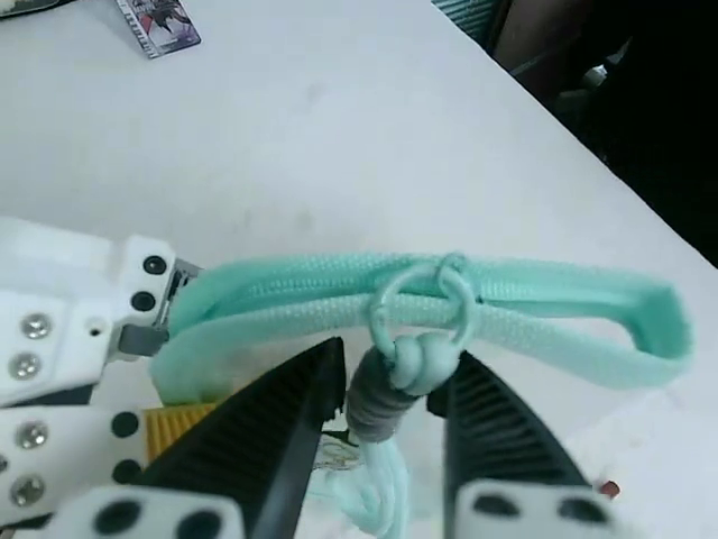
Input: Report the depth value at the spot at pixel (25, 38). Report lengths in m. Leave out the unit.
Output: 0.388
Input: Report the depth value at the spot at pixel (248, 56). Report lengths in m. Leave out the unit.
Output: 0.427
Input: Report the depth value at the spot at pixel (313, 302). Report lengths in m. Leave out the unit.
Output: 0.123
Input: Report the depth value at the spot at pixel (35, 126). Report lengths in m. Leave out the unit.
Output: 0.355
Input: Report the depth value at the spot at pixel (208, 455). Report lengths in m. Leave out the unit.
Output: 0.088
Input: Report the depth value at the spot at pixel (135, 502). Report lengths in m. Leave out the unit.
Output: 0.074
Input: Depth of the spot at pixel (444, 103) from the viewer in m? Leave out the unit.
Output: 0.443
